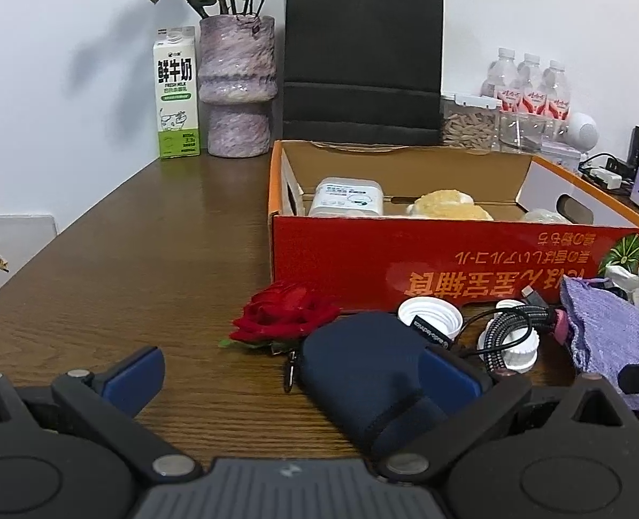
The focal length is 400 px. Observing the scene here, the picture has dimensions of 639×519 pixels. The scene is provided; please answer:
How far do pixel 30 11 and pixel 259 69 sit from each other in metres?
0.606

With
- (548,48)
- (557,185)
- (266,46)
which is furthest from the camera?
(548,48)

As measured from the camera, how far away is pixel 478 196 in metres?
0.483

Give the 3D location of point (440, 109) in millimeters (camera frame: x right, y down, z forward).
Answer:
(204, -248, 612)

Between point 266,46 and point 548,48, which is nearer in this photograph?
point 266,46

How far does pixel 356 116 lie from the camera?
624 mm

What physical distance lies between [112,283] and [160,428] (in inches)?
6.42

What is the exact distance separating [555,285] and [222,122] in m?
0.559

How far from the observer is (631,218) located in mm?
291

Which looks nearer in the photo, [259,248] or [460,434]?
[460,434]

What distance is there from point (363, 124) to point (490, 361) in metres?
0.510

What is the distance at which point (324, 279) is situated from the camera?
256 mm

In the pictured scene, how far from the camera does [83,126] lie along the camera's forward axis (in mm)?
731

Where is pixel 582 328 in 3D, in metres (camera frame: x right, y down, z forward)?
(0.166, 0.044, 0.210)

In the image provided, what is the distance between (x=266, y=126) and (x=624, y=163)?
80.6 centimetres

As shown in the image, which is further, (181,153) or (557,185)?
(181,153)

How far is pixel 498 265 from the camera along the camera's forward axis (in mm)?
260

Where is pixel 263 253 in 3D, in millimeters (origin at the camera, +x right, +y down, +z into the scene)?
(-50, -5, 355)

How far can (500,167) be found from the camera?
46.8cm

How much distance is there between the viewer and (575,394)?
3.13 inches

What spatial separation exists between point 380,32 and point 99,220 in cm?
50.2

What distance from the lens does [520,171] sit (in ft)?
1.548

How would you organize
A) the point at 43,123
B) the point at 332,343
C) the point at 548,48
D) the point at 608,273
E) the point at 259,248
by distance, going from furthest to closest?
the point at 43,123
the point at 548,48
the point at 259,248
the point at 608,273
the point at 332,343
